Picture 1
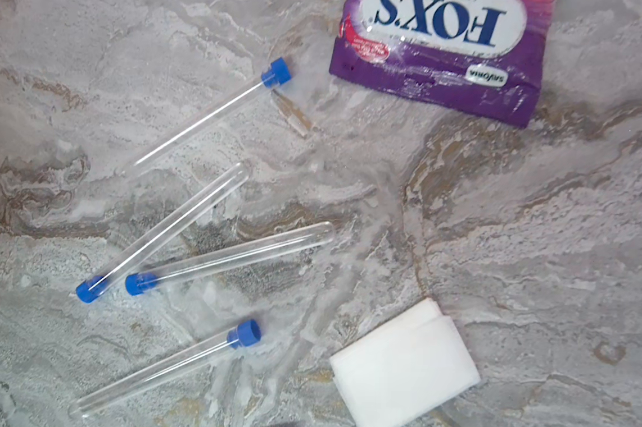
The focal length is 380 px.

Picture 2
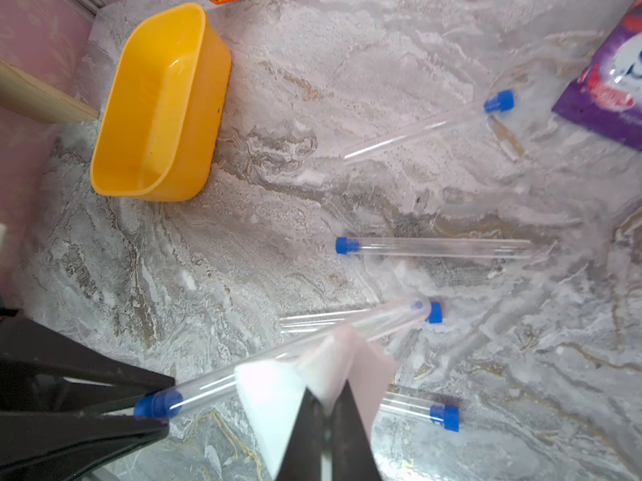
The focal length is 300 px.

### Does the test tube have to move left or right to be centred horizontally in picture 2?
Left

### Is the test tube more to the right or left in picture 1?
Left

